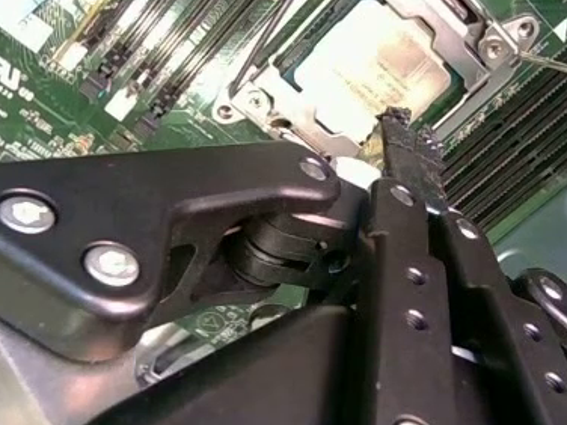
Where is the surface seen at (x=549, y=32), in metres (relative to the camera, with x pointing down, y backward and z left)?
(-0.062, -0.196, -0.092)

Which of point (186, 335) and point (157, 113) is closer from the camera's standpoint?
point (157, 113)

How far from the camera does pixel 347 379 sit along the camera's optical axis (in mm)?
76

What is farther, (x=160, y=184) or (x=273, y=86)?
(x=273, y=86)

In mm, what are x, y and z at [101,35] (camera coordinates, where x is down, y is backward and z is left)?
(-58, -201, 59)

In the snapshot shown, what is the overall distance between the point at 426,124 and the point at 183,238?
5.50 inches

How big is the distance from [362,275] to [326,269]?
0.81 inches

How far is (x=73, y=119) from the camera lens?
0.737 feet

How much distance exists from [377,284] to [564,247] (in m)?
0.15

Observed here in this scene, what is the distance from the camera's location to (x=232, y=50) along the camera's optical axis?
20.4 cm

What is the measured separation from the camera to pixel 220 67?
20.8cm

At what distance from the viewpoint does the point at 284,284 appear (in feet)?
0.39

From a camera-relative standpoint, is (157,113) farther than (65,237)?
Yes

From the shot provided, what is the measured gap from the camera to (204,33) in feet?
0.66

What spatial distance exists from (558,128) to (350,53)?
0.275 ft

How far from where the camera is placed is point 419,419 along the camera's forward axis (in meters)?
0.07

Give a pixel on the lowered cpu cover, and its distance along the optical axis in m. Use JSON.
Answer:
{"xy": [442, 18], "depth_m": 0.189}

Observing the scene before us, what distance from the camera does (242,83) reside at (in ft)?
0.69
